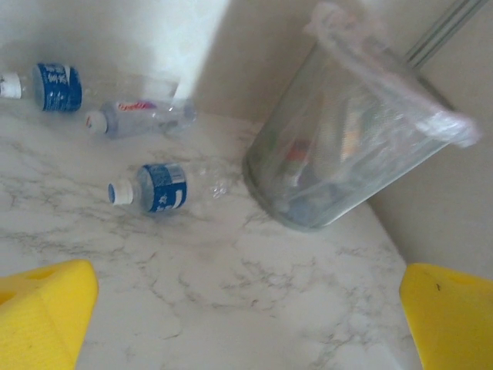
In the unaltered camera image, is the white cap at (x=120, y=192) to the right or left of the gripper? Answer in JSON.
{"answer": "left"}
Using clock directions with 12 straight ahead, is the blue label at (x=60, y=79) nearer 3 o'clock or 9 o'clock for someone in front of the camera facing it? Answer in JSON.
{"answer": "3 o'clock"}
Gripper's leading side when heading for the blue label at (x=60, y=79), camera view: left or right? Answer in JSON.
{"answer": "left"}
